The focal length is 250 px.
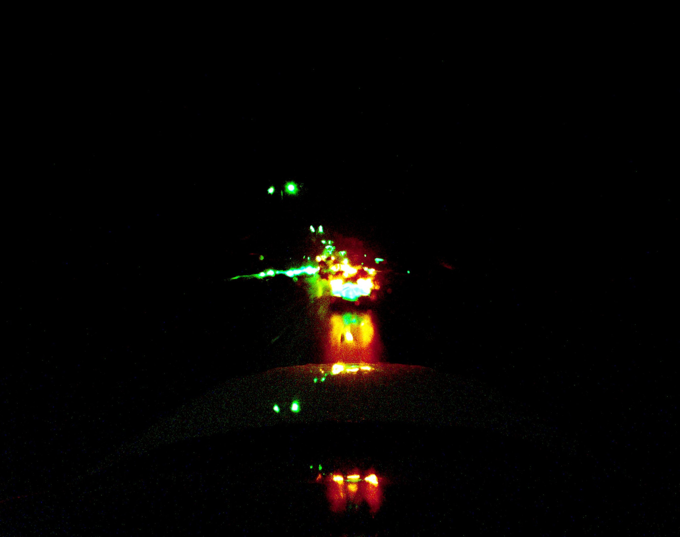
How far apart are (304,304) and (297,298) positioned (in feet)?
6.41

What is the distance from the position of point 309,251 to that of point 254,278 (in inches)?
1550

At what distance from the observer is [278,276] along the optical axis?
79.0 feet

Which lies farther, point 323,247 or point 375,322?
point 323,247

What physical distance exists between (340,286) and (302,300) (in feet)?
7.99

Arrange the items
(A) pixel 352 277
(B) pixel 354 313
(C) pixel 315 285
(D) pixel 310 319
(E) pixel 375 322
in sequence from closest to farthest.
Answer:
(E) pixel 375 322 → (D) pixel 310 319 → (B) pixel 354 313 → (A) pixel 352 277 → (C) pixel 315 285

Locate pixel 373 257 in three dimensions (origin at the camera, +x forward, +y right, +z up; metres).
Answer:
(54.66, 6.14, 1.93)

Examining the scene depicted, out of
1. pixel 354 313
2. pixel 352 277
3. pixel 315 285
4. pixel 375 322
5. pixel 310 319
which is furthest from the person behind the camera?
pixel 315 285

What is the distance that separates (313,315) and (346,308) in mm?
1812

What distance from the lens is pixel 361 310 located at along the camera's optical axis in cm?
944

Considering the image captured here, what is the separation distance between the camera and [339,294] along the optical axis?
32.2ft

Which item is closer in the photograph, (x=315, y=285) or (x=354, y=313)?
(x=354, y=313)

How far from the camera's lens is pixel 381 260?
180ft

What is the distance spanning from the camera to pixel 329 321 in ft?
22.9

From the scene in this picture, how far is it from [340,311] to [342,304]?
1510 millimetres

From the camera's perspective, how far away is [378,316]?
306 inches

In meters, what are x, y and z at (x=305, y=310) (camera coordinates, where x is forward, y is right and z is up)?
(9.07, -1.41, -1.54)

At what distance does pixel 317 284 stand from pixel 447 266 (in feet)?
118

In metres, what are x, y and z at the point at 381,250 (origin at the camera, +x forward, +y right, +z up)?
(54.51, 7.88, 3.49)

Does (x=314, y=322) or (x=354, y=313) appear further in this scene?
(x=354, y=313)

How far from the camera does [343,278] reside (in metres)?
9.94

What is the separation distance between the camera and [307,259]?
57.6 metres

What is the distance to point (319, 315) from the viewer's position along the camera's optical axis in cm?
791
